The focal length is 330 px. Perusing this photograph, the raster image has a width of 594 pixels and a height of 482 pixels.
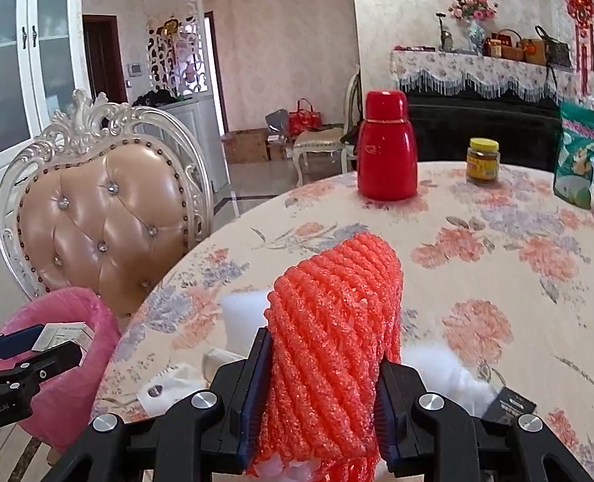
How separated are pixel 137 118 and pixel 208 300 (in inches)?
18.13

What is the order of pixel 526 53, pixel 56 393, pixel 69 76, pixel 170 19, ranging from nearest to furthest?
1. pixel 56 393
2. pixel 69 76
3. pixel 526 53
4. pixel 170 19

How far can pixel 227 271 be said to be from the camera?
517 mm

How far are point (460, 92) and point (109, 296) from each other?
2.449 meters

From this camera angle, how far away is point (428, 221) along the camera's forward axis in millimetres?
592

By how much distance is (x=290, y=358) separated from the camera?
102 mm

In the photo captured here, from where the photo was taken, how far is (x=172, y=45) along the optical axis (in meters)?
2.874

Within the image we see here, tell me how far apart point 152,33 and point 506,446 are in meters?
3.964

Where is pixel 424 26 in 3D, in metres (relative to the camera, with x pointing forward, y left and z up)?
(2.129, -0.990, 1.761)

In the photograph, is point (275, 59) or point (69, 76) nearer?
point (69, 76)

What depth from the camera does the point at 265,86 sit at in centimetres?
388.4

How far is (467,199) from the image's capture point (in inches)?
26.17

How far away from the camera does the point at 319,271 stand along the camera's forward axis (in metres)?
0.134

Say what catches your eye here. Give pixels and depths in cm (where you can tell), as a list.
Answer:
- yellow-lidded jar [482,162]: 71.0 cm
- tabletop [556,312]: 33.3 cm
- orange foam net [341,333]

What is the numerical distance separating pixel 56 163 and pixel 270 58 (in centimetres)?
375.6

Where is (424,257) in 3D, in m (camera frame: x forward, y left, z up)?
(0.488, -0.197, -0.025)

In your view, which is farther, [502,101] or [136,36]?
[136,36]

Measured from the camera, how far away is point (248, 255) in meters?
0.555
